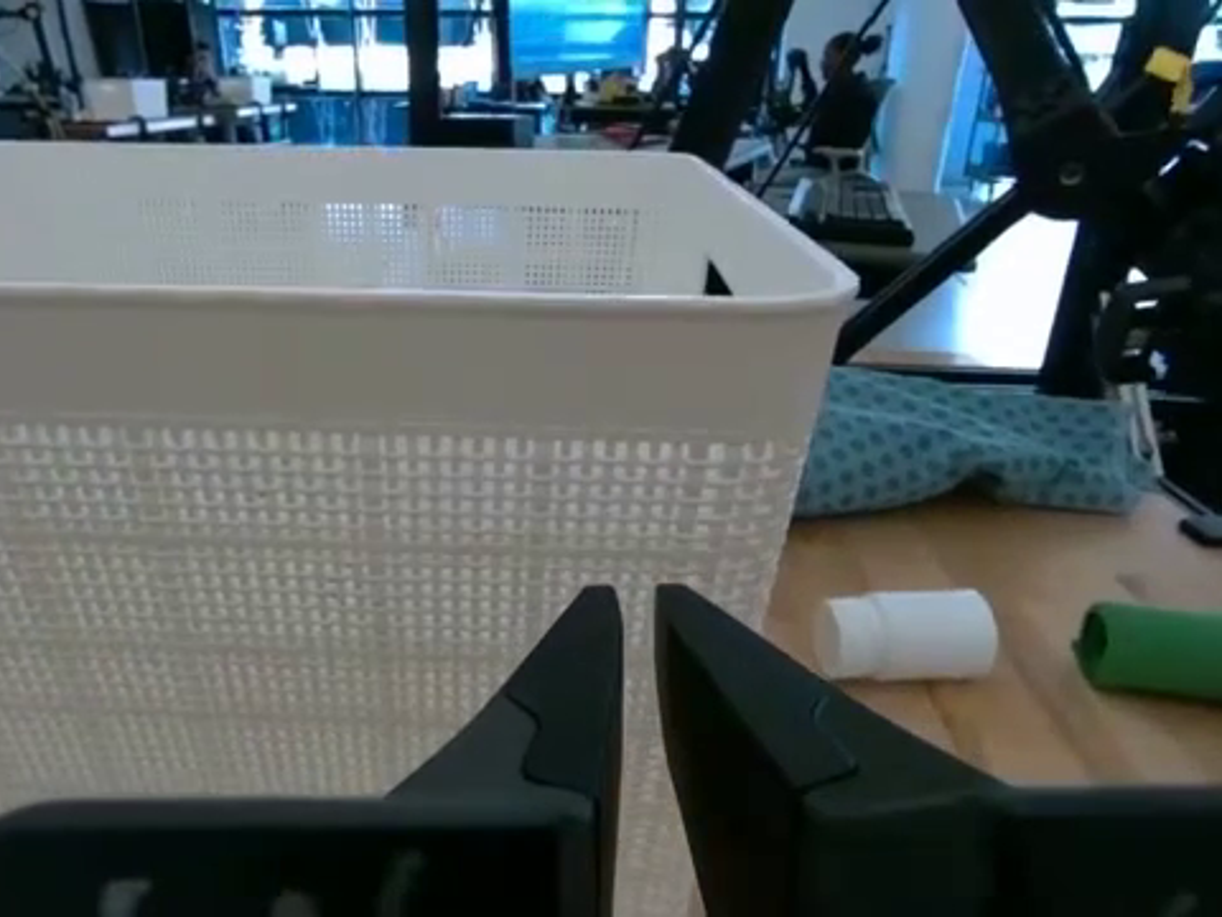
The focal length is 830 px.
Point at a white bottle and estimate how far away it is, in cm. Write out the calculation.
Location: (892, 635)
Edges: (815, 638), (996, 632)
Size in the image = √((996 − 815)² + (638 − 632)²) = 181 px
Real size ≈ 7.7 cm
Distance = focal length × real size ÷ size in the image = 830 × 7.7 ÷ 181 = 35.3 cm
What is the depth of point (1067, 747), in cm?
33.7
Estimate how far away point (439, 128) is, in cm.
114.3
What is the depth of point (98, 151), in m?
0.390
